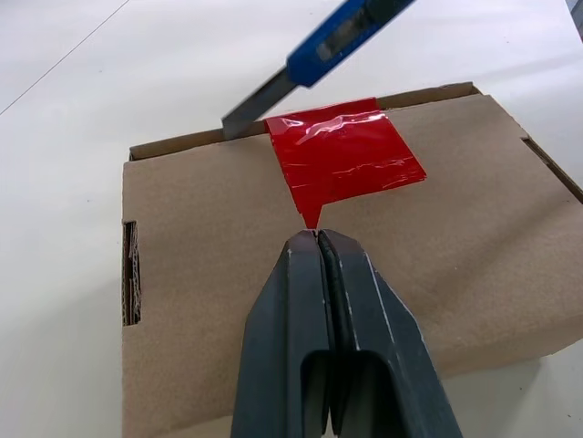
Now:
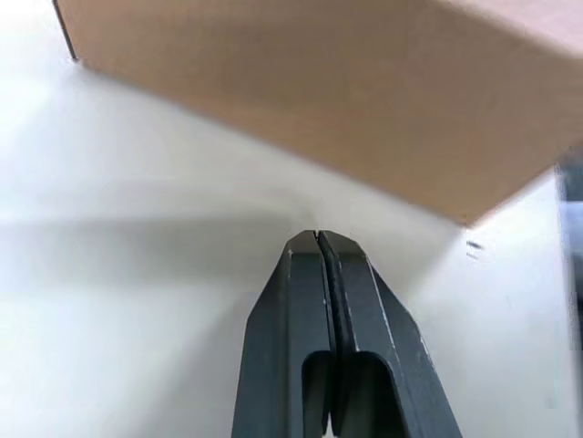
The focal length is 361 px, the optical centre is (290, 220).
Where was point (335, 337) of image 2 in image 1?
on the gripper
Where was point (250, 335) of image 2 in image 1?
on the gripper
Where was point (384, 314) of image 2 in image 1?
on the gripper
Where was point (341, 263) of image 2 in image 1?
on the gripper
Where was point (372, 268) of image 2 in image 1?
on the gripper
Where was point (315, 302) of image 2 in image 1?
on the gripper
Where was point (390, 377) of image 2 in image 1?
on the gripper
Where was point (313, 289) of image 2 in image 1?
on the gripper
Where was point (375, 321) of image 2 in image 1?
on the gripper
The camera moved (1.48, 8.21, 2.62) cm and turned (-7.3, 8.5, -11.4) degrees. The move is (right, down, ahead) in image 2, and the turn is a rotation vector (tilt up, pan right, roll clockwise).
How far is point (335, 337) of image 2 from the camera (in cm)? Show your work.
Same point in image 1: it moves with the camera, so can't triangulate
Depth ≈ 6.2 cm
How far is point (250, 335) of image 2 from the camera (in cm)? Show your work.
Same point in image 1: it moves with the camera, so can't triangulate
Depth ≈ 6.3 cm
